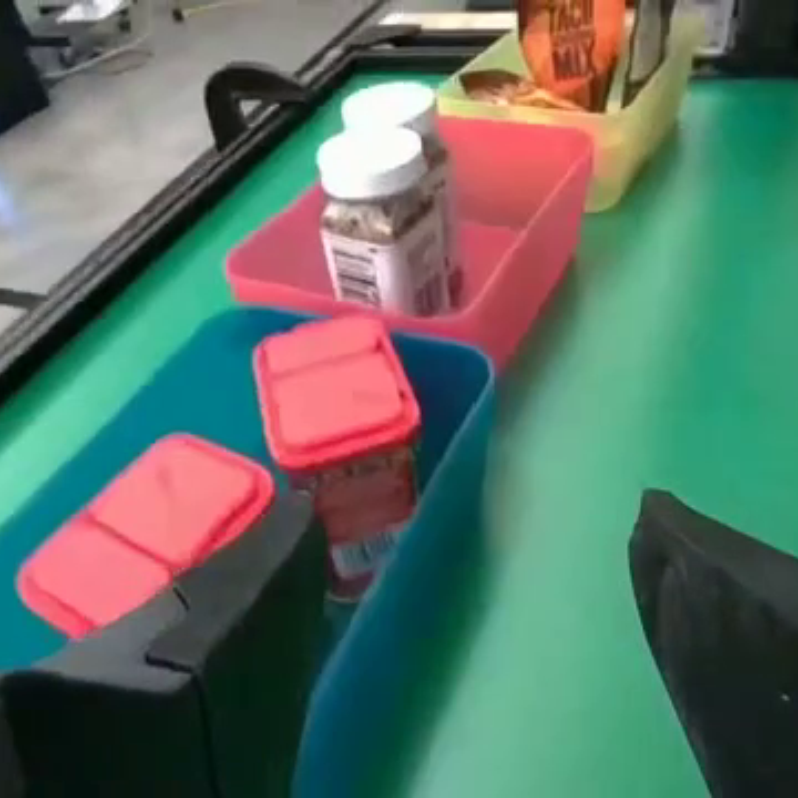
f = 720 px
Question: The pink bin — depth, in mm? Digits only.
Answer: 458

Question: Determine the physical width of the red lid at pixel (331, 380). I need it in mm. Digits only.
Answer: 50

Question: ok so the orange-brown packet and the red lid at pixel (331, 380), which one is further away from the camera in this shot
Answer: orange-brown packet

Question: How far is it from the orange-brown packet at pixel (559, 34) over to the pink bin at pixel (519, 162), in mm? Digits only.
Answer: 187

